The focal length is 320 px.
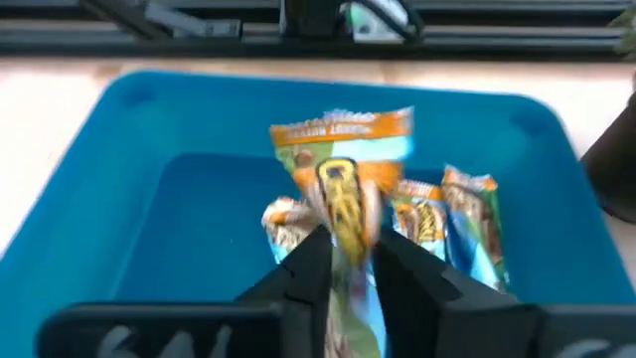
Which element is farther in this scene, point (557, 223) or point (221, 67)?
point (221, 67)

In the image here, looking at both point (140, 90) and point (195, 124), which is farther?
point (195, 124)

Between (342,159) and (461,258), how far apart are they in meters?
0.099

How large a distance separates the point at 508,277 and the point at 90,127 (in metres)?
0.235

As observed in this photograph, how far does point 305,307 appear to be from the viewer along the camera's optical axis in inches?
2.15

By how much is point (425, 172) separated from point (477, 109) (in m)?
0.051

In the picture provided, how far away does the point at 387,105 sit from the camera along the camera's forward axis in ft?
0.576

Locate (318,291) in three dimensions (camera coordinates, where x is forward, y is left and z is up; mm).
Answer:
(64, 0, -22)

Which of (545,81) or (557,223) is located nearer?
(557,223)

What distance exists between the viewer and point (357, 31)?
10.05 inches

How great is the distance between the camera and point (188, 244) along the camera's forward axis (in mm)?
187

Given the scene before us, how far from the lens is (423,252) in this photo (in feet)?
0.267

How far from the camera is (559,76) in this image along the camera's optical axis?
26.3 cm

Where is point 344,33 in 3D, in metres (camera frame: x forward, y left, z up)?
(0.259, -0.019, 0.119)

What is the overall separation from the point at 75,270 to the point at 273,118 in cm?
12.7

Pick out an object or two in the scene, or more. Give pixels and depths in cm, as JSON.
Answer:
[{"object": "blue-orange bar", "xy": [344, 203], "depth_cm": 10.6}]

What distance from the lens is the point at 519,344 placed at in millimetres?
38

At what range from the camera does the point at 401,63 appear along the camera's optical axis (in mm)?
267
